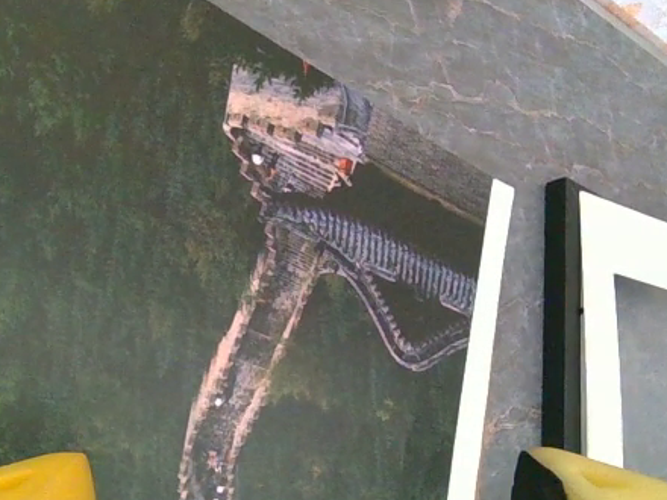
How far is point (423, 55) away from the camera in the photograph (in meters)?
0.357

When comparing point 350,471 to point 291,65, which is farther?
point 291,65

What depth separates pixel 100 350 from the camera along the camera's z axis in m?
0.211

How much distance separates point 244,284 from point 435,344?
0.111 meters

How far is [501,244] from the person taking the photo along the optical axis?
14.03 inches

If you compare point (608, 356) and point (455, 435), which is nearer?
point (455, 435)

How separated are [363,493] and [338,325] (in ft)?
0.247

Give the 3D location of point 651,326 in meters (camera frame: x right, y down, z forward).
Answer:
(0.225, 0.054, 0.435)

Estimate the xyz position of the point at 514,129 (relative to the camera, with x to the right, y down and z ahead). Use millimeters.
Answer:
(116, -78, 393)

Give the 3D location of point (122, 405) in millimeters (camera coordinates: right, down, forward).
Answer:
(-77, 57, 211)

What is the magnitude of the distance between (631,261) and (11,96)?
0.372 m

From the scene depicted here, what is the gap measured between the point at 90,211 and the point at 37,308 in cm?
4.1

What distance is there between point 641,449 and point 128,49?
38.8cm

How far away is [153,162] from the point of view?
9.43 inches

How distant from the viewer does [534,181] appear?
39.3 centimetres

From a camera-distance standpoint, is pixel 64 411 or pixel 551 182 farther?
pixel 551 182

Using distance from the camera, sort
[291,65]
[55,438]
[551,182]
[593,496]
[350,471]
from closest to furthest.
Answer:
[593,496] → [55,438] → [350,471] → [291,65] → [551,182]

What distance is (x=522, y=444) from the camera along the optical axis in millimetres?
334

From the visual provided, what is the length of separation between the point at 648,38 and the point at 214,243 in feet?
1.610

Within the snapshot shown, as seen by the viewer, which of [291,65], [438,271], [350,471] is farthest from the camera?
[438,271]

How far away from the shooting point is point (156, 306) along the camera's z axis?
227 millimetres

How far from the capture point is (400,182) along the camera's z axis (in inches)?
12.60

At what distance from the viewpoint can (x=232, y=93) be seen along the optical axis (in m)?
0.270
